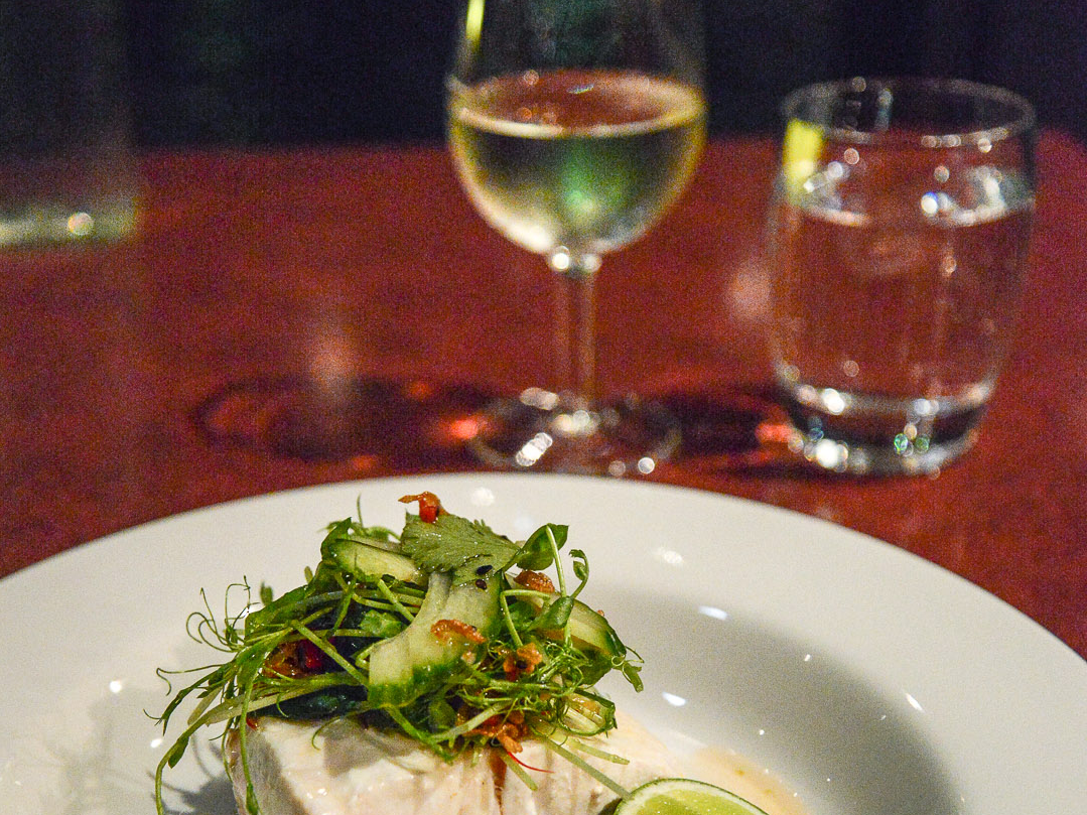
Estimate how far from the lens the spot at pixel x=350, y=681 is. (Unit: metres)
Roughly 0.499 metres.

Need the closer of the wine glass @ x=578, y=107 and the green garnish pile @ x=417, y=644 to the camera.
The green garnish pile, I think.

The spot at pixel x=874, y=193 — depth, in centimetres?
It's roughly 63.5 centimetres from the lens.

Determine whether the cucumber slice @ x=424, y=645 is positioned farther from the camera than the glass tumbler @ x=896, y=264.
no

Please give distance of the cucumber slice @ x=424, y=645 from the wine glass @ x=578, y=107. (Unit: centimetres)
Looks like 21.2 centimetres.

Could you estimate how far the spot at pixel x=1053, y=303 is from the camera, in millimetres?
Close to 804 millimetres.

